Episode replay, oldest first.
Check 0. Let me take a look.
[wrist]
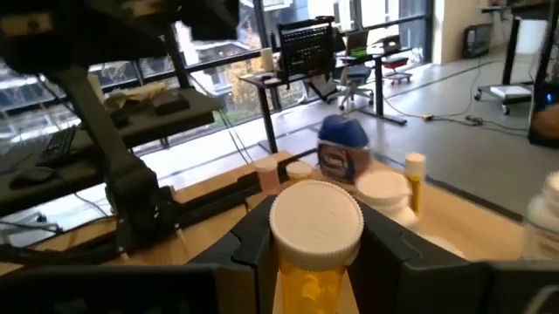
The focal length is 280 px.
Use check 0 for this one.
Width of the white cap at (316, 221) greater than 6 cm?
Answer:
no
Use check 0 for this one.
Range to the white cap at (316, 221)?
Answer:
about 7.9 cm
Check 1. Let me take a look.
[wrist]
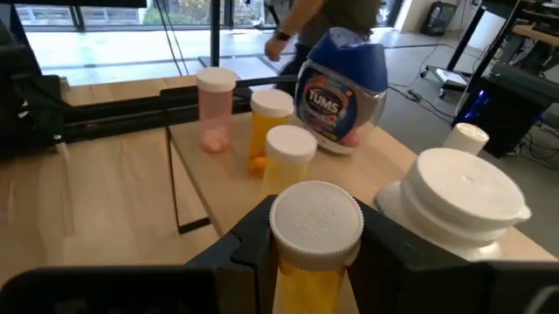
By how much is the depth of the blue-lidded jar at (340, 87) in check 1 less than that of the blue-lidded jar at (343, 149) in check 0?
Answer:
12.4 cm
